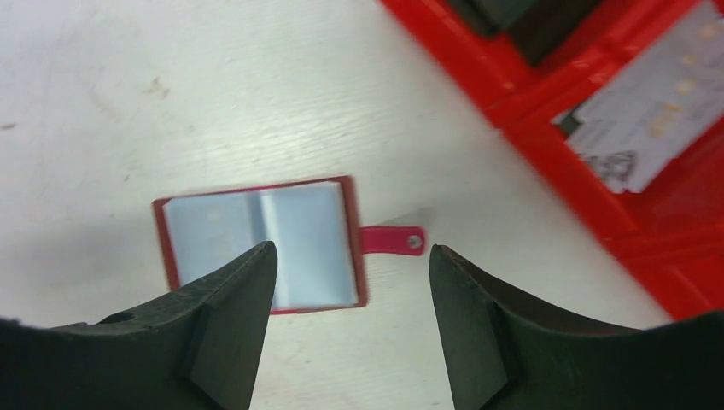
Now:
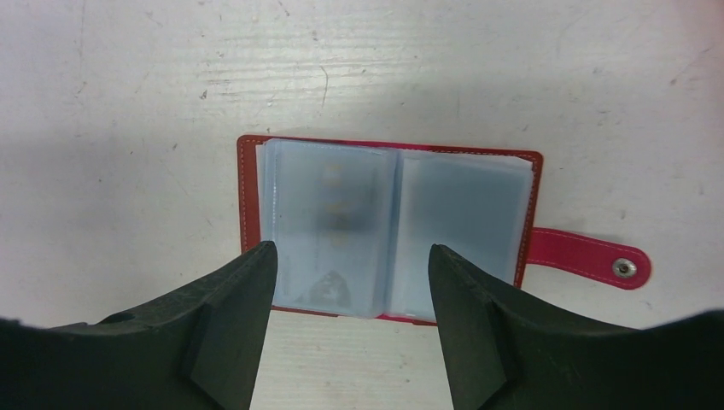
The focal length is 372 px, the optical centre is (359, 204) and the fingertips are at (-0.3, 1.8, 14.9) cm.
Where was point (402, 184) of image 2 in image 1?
[263, 212]
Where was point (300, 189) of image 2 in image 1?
[195, 229]
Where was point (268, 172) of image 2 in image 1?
[173, 222]
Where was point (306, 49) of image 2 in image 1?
[188, 138]
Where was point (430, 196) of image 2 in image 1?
[282, 217]
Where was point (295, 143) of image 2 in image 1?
[188, 199]
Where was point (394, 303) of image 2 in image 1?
[279, 300]
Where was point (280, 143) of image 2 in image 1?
[177, 201]
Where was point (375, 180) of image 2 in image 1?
[243, 214]
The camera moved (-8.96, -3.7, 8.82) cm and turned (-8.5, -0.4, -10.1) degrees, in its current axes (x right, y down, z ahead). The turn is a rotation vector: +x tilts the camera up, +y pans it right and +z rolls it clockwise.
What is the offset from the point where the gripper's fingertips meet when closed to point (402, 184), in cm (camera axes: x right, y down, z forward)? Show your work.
Match in image 1: (263, 212)
Lens distortion: small
Corrected for the turn = (263, 212) rotated by (8.5, 0.4, 10.1) degrees = (270, 140)
Shift in x = 270 − 402 = -132 px
Pixels from centre = 270 − 359 = -89 px
Depth = (focal length × move right − pixels from centre × move ahead) ÷ shift = (372 × (-8.96) − (-89) × 8.82) ÷ (-132) = (-3333.12 − (-784.98)) ÷ (-132) = -2548.14 ÷ (-132) = 19.3 cm
Right of the camera = (x − centre x) × depth ÷ focal length = (402 − 359) × 19.3 ÷ 372 = 2.2 cm
Down from the camera = (y − centre y) × depth ÷ focal length = (184 − 204) × 19.3 ÷ 372 = -1.0 cm
From the fingertips = (right, down, depth) − fingertips = (2.2, -1.0, 19.3) − (-0.3, 1.8, 14.9) = (2.5, -2.8, 4.4) cm
Is that point where the fingertips would close? no
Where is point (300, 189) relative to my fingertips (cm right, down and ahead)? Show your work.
Match in image 1: (195, 229)
Lens distortion: small
Corrected for the turn = (195, 229) rotated by (8.5, 0.4, 10.1) degrees = (200, 145)
Shift in x = 200 − 300 = -100 px
Pixels from centre = 200 − 359 = -159 px
Depth = (focal length × move right − pixels from centre × move ahead) ÷ shift = (372 × (-8.96) − (-159) × 8.82) ÷ (-100) = (-3333.12 − (-1402.38)) ÷ (-100) = -1930.74 ÷ (-100) = 19.3 cm
Right of the camera = (x − centre x) × depth ÷ focal length = (300 − 359) × 19.3 ÷ 372 = -3.1 cm
Down from the camera = (y − centre y) × depth ÷ focal length = (189 − 204) × 19.3 ÷ 372 = -0.8 cm
From the fingertips = (right, down, depth) − fingertips = (-3.1, -0.8, 19.3) − (-0.3, 1.8, 14.9) = (-2.8, -2.6, 4.4) cm
Is that point where the fingertips would close? no
